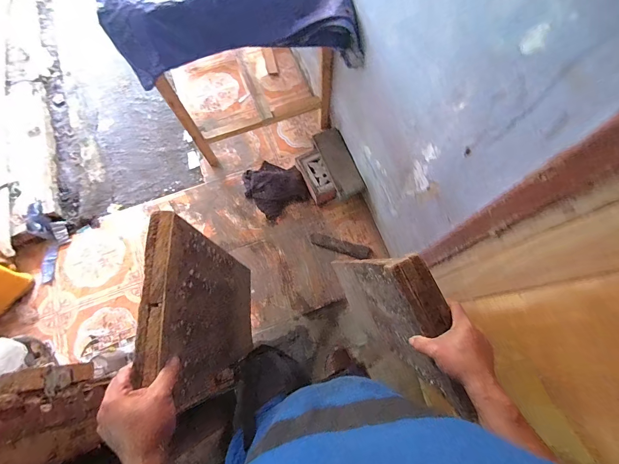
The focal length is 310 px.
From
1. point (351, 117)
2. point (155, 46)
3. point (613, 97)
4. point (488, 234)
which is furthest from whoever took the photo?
point (351, 117)

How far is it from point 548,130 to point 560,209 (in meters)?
0.13

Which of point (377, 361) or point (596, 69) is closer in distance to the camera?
point (596, 69)

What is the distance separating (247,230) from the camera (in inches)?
60.98

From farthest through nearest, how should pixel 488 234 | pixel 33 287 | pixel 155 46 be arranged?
1. pixel 33 287
2. pixel 155 46
3. pixel 488 234

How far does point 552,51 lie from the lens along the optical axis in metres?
0.45

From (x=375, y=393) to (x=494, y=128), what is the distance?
526 millimetres

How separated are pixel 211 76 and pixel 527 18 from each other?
1.77 metres

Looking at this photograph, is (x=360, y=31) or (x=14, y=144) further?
(x=14, y=144)

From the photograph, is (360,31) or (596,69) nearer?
(596,69)

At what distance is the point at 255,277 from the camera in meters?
1.48

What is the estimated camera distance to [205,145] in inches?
60.89

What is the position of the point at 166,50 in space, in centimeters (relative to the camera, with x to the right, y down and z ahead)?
(-43.6, -55.4, 94.0)

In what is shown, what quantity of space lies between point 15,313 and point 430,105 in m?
1.98

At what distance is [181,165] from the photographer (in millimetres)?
1729

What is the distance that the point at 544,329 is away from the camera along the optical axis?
51.8cm

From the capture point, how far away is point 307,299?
1443mm

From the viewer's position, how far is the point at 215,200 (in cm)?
160.3

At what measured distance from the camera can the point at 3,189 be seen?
1.51 metres

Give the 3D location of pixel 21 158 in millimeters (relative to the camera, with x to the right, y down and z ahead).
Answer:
(-1480, -379, 1588)

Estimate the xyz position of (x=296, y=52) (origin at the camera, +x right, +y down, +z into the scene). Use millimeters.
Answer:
(-74, -1038, 1785)

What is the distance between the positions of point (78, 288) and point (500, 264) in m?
1.77

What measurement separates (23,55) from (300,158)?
1.77 m
